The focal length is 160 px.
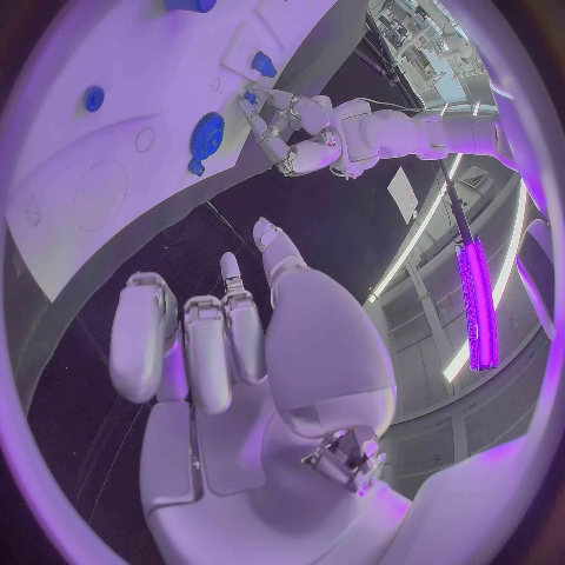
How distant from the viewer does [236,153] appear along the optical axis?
1.017 ft

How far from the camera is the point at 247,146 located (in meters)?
0.34

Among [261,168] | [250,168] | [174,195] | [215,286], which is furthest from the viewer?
[215,286]

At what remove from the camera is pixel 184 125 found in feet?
0.44

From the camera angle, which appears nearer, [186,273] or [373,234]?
[186,273]

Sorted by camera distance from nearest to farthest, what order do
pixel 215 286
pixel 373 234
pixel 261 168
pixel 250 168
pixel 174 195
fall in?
pixel 174 195 → pixel 250 168 → pixel 261 168 → pixel 215 286 → pixel 373 234

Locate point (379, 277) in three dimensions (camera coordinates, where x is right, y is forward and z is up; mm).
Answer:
(737, 1003, 26)

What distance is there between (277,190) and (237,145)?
581mm

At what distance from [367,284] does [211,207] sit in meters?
1.15

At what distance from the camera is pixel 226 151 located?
0.27 m

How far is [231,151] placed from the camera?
0.28 m

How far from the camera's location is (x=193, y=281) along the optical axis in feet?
2.29

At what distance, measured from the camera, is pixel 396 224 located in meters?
0.87

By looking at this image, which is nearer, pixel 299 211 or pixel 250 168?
pixel 250 168

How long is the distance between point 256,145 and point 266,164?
0.775ft

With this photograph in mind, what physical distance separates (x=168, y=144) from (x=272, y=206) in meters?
0.78

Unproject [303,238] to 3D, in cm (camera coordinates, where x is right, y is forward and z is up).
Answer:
(15.6, 93.2, 20.9)

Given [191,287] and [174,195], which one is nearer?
[174,195]

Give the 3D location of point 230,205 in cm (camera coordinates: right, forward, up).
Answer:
(-28.5, 90.0, 37.2)

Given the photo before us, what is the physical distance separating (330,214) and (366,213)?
0.24 m

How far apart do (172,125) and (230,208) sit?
0.83 metres

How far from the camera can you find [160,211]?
0.20 metres

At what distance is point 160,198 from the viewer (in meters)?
0.18
